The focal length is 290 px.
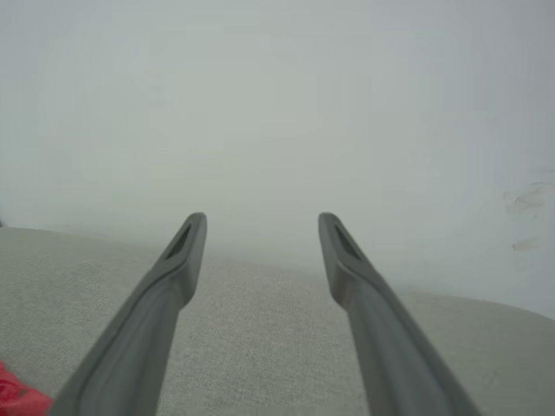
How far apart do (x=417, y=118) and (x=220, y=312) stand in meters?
0.466

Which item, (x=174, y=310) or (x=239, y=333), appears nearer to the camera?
(x=174, y=310)

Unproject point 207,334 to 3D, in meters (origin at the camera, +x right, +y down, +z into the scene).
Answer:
(-0.079, 0.143, 0.314)

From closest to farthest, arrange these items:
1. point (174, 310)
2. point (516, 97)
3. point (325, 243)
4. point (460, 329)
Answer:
point (174, 310) → point (325, 243) → point (460, 329) → point (516, 97)

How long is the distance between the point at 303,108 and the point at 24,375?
1.806 ft

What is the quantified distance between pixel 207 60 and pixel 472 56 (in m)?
0.471

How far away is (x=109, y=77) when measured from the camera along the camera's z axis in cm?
60.3

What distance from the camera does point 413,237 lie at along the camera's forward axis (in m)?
0.594

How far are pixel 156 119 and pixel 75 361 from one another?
1.650 feet

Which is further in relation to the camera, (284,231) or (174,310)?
(284,231)

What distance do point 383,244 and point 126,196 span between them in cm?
63.1

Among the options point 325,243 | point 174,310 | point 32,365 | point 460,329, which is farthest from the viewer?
point 460,329

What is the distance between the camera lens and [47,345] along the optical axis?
27.9 cm

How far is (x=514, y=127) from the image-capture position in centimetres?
49.5

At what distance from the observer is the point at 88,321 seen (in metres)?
0.318

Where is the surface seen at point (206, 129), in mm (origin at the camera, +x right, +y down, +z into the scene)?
(-154, -171, 599)

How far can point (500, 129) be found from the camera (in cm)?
49.9

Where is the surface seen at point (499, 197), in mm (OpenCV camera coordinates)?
(408, -19, 536)

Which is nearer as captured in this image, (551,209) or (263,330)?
(263,330)

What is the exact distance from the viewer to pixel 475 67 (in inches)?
18.78

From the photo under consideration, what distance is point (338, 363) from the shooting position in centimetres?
29.4

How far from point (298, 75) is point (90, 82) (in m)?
0.482

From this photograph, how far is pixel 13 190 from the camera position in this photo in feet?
2.623
